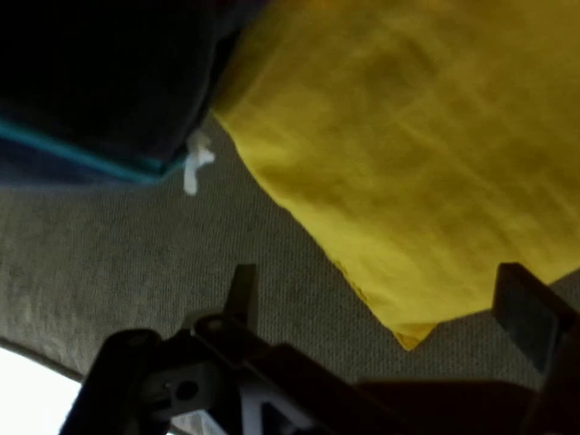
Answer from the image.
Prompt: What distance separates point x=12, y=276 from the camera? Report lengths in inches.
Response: About 17.2 inches.

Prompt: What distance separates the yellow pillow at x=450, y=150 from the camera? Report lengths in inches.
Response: About 6.9 inches.

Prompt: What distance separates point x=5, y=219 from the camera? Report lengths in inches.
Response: About 17.5 inches.

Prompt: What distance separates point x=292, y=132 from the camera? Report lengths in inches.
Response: About 7.4 inches.

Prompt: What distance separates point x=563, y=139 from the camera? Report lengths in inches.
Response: About 6.4 inches.

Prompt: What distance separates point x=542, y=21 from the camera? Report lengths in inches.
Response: About 5.8 inches.

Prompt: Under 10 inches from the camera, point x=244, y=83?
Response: Yes.

